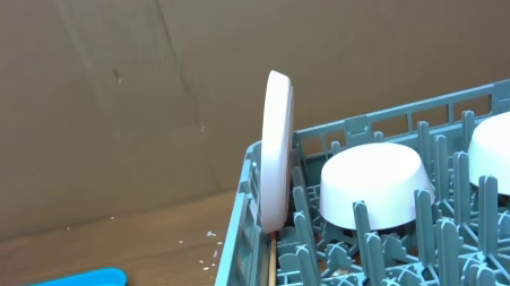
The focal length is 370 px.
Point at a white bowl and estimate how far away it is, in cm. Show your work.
Pixel: (374, 174)
Endpoints: (320, 185), (431, 185)
Apparent span = 431 - 320 = 111 px
True span ~ 10.4 cm
Depth = focal length * true span / apparent span = 370 * 10.4 / 111 = 34.7 cm
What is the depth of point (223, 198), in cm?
63.0
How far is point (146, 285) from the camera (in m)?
0.46
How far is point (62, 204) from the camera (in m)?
0.69
